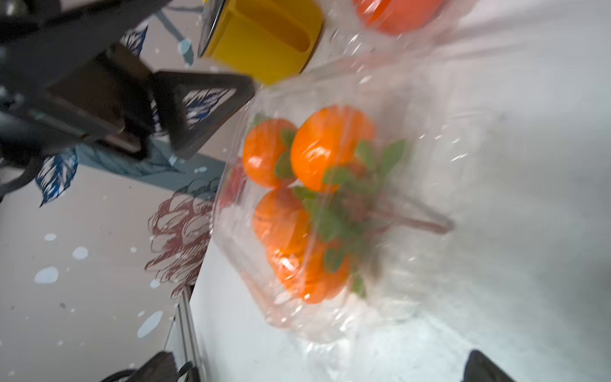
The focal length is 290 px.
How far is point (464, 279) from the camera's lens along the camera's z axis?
0.152 meters

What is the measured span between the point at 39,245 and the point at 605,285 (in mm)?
725

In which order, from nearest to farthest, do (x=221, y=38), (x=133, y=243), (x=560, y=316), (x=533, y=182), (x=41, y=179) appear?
1. (x=560, y=316)
2. (x=533, y=182)
3. (x=221, y=38)
4. (x=41, y=179)
5. (x=133, y=243)

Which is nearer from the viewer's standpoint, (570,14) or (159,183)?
(570,14)

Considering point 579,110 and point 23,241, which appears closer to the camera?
point 579,110

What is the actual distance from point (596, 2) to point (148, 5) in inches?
8.10

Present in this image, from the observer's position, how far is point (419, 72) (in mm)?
219

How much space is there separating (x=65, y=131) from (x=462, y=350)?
0.233 metres

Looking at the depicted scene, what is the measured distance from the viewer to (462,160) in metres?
0.171

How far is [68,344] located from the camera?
1.918 ft

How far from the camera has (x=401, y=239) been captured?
0.635 ft

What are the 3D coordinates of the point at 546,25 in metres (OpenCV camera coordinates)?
(0.128, -0.082, 0.150)

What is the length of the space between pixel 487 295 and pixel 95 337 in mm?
733

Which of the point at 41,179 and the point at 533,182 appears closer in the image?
the point at 533,182

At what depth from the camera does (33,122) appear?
145mm

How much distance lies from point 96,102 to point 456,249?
0.695ft

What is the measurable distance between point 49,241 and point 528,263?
69.3cm

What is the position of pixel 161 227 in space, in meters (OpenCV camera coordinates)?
(-0.296, 0.071, 0.610)

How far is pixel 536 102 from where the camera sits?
145mm

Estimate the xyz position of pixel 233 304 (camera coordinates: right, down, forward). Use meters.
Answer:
(-0.099, 0.148, 0.404)

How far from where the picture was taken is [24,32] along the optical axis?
11.4 centimetres

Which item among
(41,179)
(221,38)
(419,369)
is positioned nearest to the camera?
(419,369)

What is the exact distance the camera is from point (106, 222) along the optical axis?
0.566 meters
